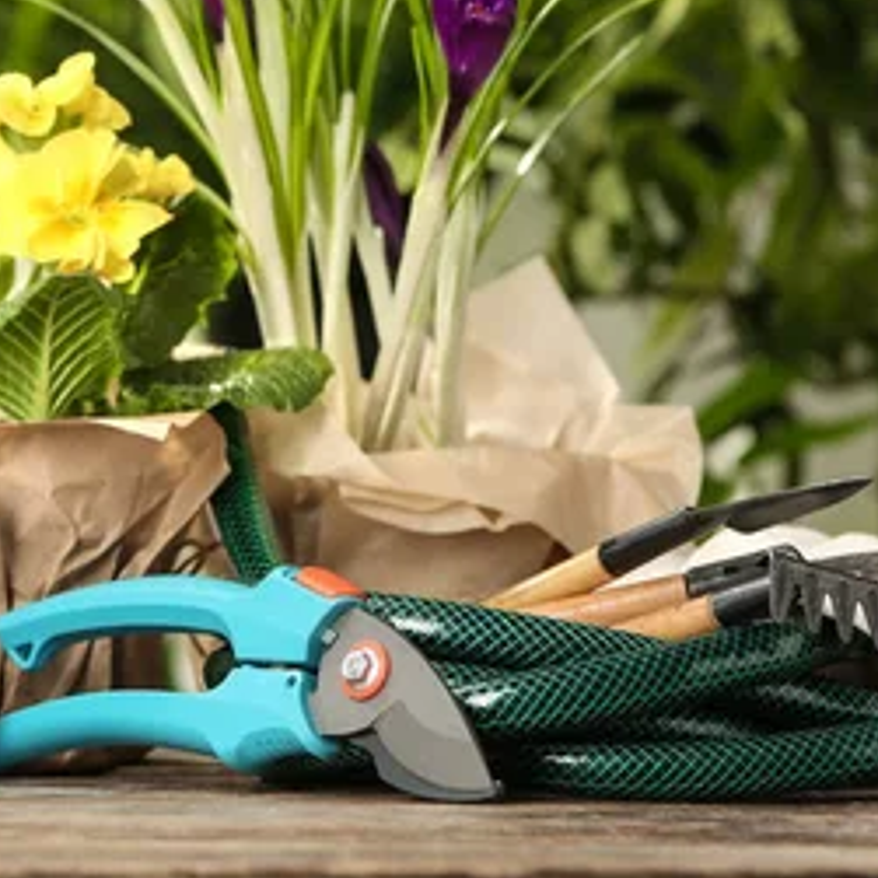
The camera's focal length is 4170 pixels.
(1) Assess if the point at (348, 288) is at a larger distance from the camera than the coiled green garden hose near (669, 694).
Solution: Yes.
(2) Roughly how far is the pruning shears near (264, 694) from the coiled green garden hose near (669, 694) in the actual scene (feet)? Tell me briefly.
Solution: Estimated: 0.4ft.
(3) How far is it from the point at (620, 439) over to the point at (68, 131) (feet)? Tell me briefly.
Solution: Roughly 0.9ft.
(4) Give me the range from the camera to the point at (425, 260). Report lengths in feet. Tell me briefly.
Solution: Depth: 5.2ft.
(5) I want to know how far the pruning shears near (264, 694) is from the camera. Report lengths in feet. Tell me briefly.
Solution: Depth: 4.7ft.
